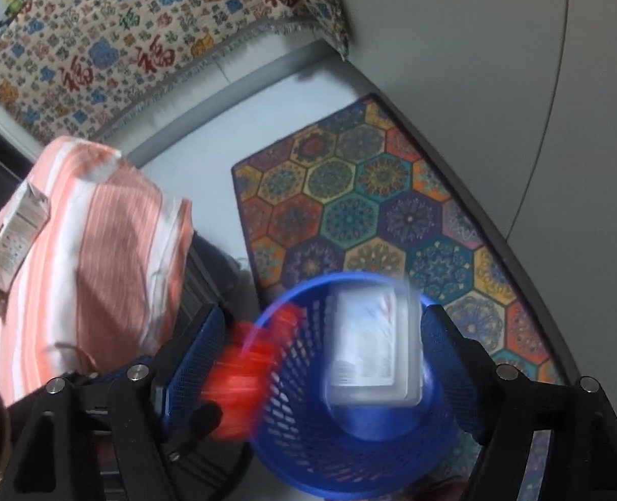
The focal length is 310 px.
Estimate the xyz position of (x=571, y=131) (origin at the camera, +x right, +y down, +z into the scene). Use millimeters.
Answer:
(228, -98, 184)

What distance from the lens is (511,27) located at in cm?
17.9

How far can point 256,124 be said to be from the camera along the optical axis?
0.932 m

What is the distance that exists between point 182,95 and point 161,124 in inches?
5.50

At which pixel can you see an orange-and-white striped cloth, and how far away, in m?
(94,255), 0.238 m

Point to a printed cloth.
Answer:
[144, 6]

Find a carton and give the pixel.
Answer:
(16, 235)

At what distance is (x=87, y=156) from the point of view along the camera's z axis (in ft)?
1.122

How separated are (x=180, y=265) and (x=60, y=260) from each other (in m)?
0.140

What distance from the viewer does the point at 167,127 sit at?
994 mm

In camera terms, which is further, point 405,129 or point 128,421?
point 405,129

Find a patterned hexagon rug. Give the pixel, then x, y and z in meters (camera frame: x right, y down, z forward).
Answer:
[373, 205], at (0.141, -0.098, 0.663)

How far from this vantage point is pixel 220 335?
113 millimetres

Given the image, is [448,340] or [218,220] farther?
[218,220]

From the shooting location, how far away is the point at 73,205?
24.7 cm

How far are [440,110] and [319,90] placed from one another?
58.5cm

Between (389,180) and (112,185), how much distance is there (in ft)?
1.838

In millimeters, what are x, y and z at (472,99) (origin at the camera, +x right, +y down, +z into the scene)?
(206, -187, 320)

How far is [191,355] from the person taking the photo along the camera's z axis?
0.086 m

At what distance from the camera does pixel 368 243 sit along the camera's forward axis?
0.631m

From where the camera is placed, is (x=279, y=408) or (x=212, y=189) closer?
(x=279, y=408)
